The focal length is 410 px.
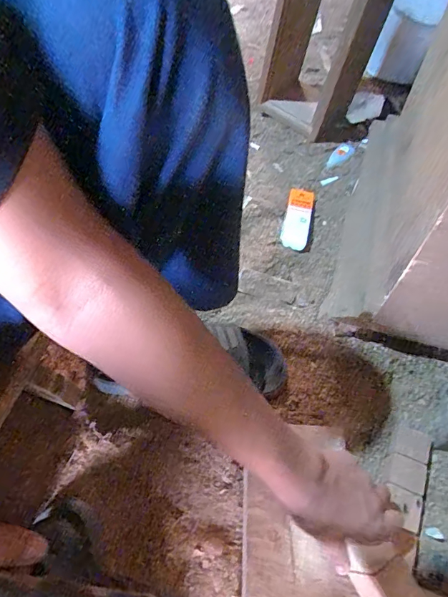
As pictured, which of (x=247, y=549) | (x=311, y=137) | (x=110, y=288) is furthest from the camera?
(x=311, y=137)

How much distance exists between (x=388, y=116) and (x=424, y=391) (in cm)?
50.3

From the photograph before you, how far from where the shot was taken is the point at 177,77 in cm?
22.1

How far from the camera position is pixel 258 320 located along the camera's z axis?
1.995 feet

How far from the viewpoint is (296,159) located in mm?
783

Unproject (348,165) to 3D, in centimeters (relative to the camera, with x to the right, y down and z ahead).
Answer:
(23.1, -24.6, 75.2)

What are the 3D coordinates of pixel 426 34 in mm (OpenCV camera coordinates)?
(376, -491, 757)

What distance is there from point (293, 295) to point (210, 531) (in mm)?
334

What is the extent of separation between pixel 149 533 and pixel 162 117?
449mm

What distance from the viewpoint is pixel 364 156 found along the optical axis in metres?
0.755

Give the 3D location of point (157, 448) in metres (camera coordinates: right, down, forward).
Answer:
(-0.084, 0.188, 0.511)

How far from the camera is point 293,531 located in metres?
0.424

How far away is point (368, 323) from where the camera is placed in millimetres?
529

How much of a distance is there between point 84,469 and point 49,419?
0.080 metres

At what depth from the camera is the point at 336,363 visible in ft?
1.843

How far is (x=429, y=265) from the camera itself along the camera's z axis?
0.408m

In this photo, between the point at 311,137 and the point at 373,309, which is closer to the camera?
the point at 373,309

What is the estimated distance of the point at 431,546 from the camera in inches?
17.62

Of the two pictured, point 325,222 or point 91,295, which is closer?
point 91,295

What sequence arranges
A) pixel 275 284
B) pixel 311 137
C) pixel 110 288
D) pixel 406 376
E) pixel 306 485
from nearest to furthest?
pixel 110 288, pixel 306 485, pixel 406 376, pixel 275 284, pixel 311 137

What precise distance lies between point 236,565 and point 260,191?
57.1 cm

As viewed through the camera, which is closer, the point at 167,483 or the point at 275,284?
the point at 167,483

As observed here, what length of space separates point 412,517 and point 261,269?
37.0cm
